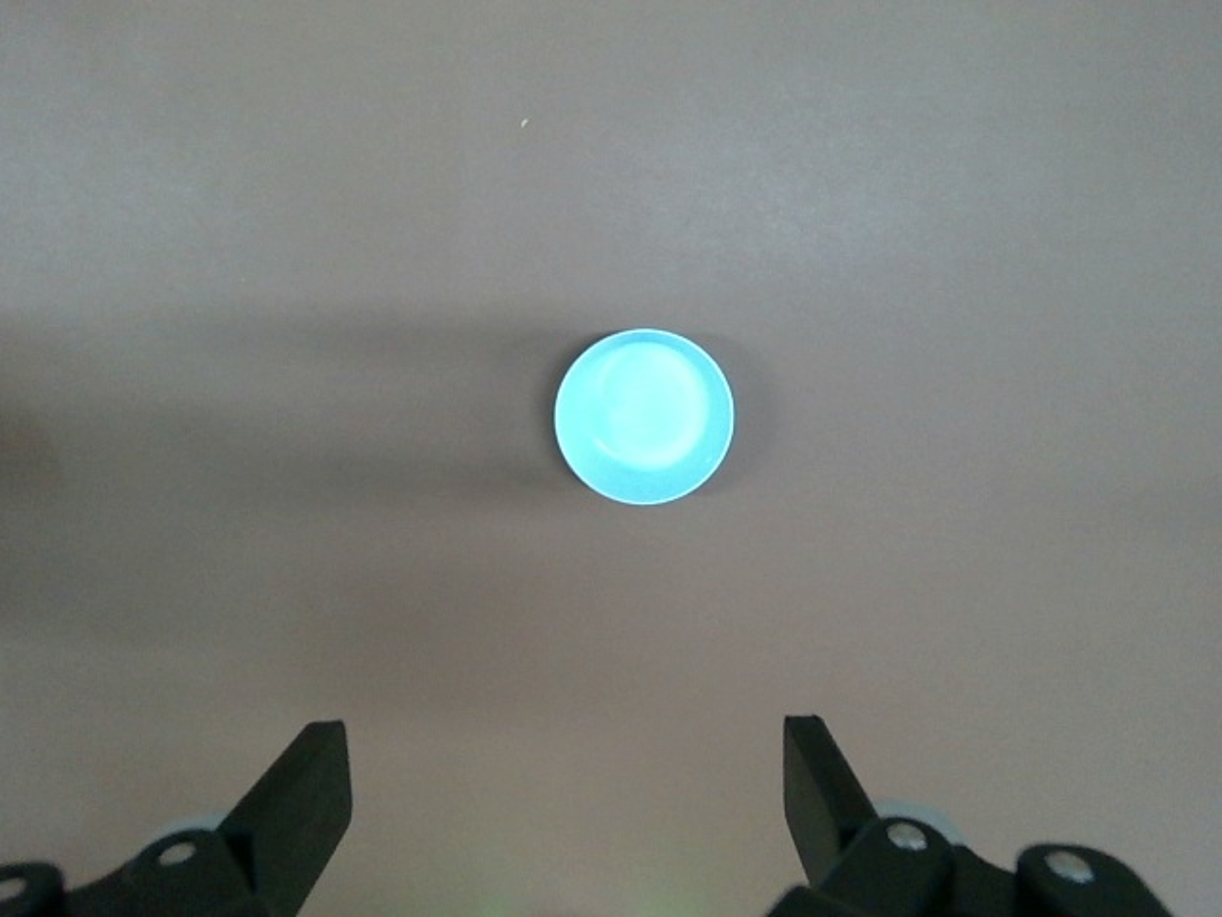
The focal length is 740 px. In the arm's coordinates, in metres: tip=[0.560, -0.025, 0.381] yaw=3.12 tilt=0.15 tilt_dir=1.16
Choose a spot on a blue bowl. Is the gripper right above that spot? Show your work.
Blue bowl: pixel (642, 402)
Going straight down, the gripper lands at: (625, 411)
Error right in the picture ≈ 0.012 m
Error up in the picture ≈ 0.006 m
Picture right, in the arm's axes = (cos(yaw), sin(yaw)) = (cos(3.12), sin(3.12)) = (-1.000, 0.022)
Picture up, in the arm's axes = (-sin(yaw), cos(yaw)) = (-0.022, -1.000)
Move = error right × picture right + error up × picture up = 0.012 × (-1.000, 0.022) + 0.006 × (-0.022, -1.000) = (-0.012, -0.006) m
Goal = tip + move = (0.560, -0.025) + (-0.012, -0.006) = (0.548, -0.031) m
Length of the move = √((-0.012)² + (-0.006)²) = 0.013 m
Lined up (within 0.02 m)? 0.013 < 0.02, so yes
